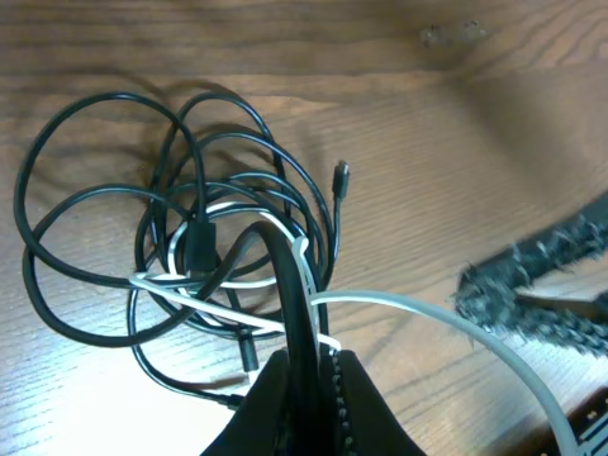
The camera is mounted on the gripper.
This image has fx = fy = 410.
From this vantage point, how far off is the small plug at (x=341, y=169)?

The small plug at (x=341, y=169) sits 0.296 meters from the camera.

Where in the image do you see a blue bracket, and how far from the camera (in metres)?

There isn't a blue bracket in this view.

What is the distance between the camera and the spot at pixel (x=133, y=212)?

From the lens, the spot at pixel (x=133, y=212) is about 0.254 meters away.

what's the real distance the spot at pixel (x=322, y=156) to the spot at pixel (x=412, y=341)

The estimated distance from the spot at pixel (x=412, y=341) to the spot at pixel (x=322, y=156) is 0.176 meters.

